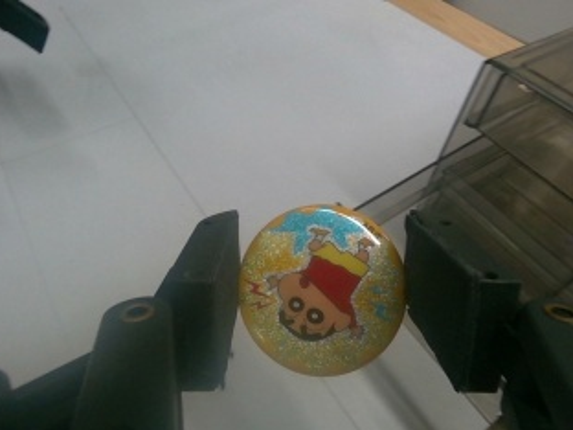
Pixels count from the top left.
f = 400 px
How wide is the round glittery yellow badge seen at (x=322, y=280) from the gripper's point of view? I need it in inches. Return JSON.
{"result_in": 1.4}
